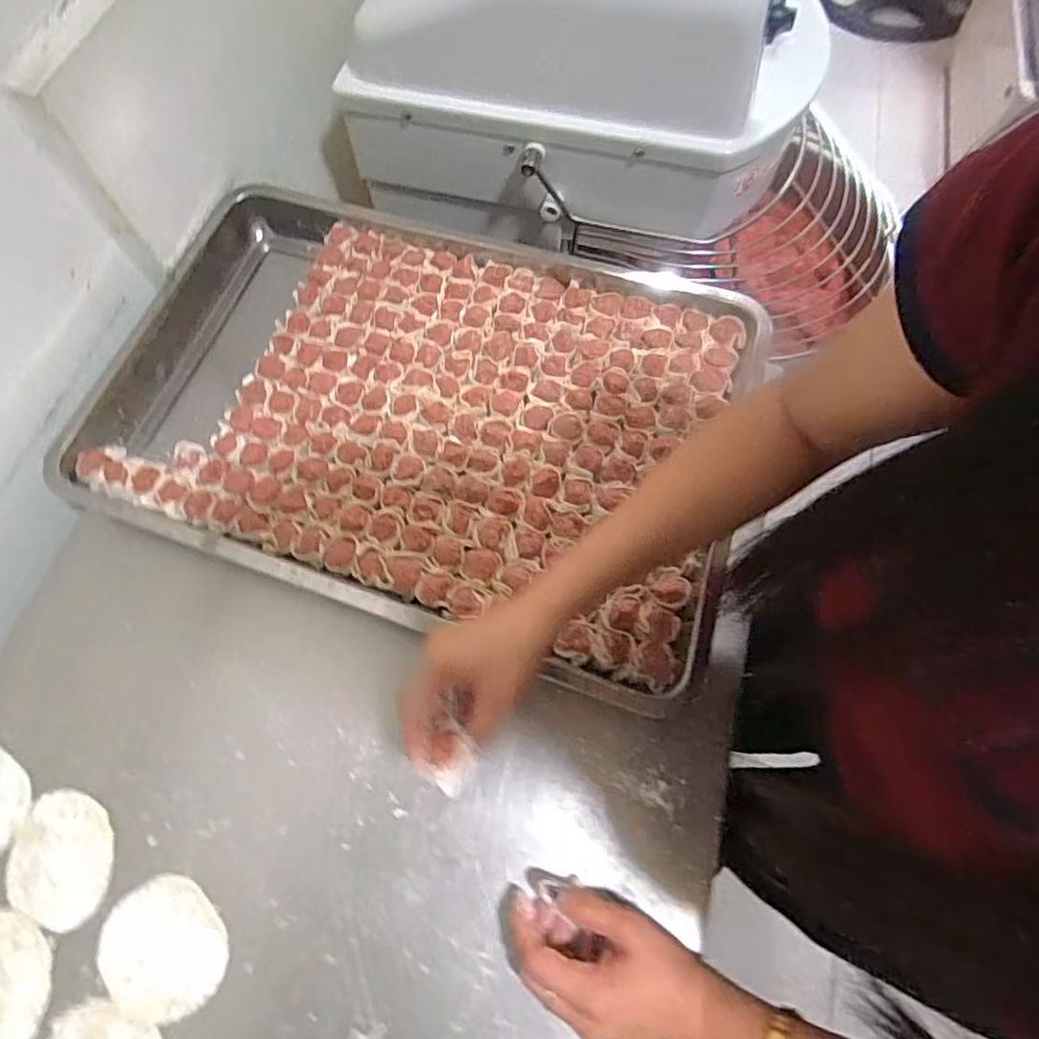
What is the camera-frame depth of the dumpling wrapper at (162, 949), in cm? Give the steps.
Edge pixels: (162, 875), (162, 1025)
Real size across the view: about 10.8 cm
Size in pixels = 1025 - 875 = 150 px
Focal length: about 600 px
Depth = focal length * real size / size in pixels = 600 * 10.8 / 150 = 43.2 cm
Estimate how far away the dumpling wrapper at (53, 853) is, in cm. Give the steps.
Edge pixels: (60, 789), (60, 935)
Real size across the view: about 11.1 cm
Size in pixels = 935 - 789 = 146 px
Depth = focal length * real size / size in pixels = 600 * 11.1 / 146 = 45.6 cm
